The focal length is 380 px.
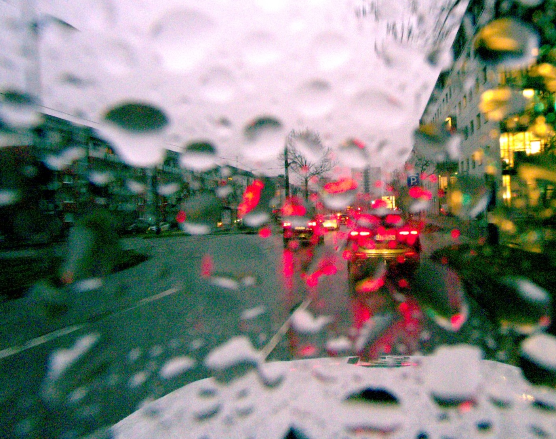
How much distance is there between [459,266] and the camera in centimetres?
857

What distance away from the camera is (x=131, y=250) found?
689 inches

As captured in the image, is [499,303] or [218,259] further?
[218,259]

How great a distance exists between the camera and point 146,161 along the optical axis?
263 feet

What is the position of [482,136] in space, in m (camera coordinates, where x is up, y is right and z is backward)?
(7.45, 18.44, -31.39)

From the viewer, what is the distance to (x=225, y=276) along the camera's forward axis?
1003cm

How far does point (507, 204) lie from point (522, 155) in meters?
6.91

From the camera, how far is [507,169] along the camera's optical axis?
91.6ft

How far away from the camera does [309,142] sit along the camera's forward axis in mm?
43504

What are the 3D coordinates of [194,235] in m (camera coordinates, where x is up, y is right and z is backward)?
(-1.31, -6.69, -35.79)

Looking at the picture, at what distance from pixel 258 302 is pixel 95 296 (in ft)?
11.6

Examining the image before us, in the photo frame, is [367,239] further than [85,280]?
No

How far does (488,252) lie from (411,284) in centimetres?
347

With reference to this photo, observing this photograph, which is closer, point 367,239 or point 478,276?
point 478,276

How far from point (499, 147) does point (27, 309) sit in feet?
101

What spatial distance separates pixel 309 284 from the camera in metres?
8.66

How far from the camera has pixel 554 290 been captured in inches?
198

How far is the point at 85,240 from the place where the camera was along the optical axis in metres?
45.6

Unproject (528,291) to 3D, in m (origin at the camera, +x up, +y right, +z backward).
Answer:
(-1.10, 3.78, -5.15)

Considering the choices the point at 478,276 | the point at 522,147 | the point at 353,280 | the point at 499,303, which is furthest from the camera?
the point at 522,147

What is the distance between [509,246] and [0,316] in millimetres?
12430

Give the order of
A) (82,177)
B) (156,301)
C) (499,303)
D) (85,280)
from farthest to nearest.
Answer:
(82,177), (85,280), (156,301), (499,303)

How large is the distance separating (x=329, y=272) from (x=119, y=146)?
7000cm
